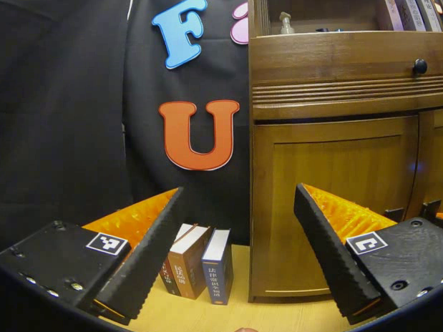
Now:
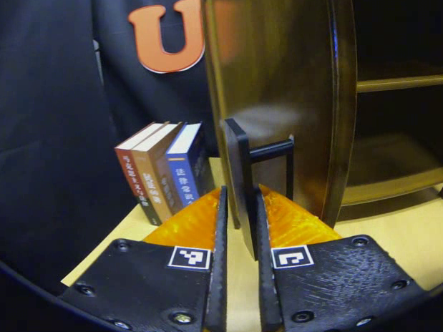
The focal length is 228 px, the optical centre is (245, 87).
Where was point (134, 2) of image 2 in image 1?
[165, 93]
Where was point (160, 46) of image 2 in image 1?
[189, 144]
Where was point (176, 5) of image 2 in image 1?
[208, 106]
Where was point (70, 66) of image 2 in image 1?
[95, 148]
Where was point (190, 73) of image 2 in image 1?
[217, 174]
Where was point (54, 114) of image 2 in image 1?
[73, 190]
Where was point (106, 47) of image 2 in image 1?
[134, 134]
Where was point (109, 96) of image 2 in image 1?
[130, 178]
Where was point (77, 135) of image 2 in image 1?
[95, 212]
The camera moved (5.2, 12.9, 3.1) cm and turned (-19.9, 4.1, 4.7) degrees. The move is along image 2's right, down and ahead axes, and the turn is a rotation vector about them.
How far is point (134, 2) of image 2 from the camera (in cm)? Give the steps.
In image 1: (165, 93)
Lens distortion: too large to triangulate
Estimated depth ≈ 70.1 cm
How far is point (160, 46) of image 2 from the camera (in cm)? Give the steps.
In image 1: (189, 144)
Lens distortion: too large to triangulate
Estimated depth ≈ 72.6 cm
